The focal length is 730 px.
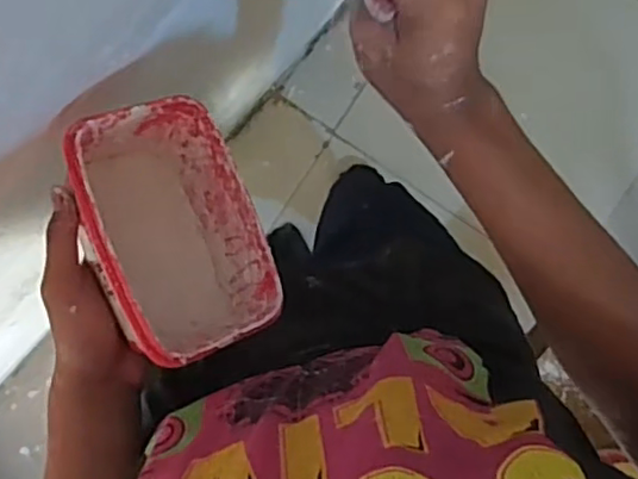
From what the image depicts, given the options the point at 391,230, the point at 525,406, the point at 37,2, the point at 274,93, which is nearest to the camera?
the point at 37,2

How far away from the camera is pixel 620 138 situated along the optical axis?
64.36 inches

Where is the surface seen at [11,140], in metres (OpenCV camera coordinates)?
(-0.176, -0.057, 0.421)

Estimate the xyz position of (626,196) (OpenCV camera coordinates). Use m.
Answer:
(0.660, -0.093, 1.542)

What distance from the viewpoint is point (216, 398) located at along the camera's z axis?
43.6 cm

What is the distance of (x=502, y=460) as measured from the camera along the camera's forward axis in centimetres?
29.3

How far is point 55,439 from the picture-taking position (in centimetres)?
47.2

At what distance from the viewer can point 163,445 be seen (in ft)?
1.346

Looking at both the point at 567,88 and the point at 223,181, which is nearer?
the point at 223,181

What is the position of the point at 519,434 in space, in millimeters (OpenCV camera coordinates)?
(88, 85, 316)

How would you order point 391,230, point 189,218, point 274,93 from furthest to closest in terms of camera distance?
point 274,93
point 391,230
point 189,218

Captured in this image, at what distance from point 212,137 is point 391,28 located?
0.499 feet

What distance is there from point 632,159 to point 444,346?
4.470ft

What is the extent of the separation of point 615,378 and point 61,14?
0.353m

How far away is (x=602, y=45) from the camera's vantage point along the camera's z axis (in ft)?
4.838

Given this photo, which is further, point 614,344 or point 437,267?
point 437,267

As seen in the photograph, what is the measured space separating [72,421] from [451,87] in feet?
1.039

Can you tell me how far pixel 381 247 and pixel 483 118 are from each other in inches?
8.54

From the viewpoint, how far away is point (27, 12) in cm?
32.0

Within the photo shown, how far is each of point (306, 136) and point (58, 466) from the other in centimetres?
113.0

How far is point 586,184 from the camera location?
5.089 ft

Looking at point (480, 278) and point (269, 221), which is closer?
point (480, 278)

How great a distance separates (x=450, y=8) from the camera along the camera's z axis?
363 mm
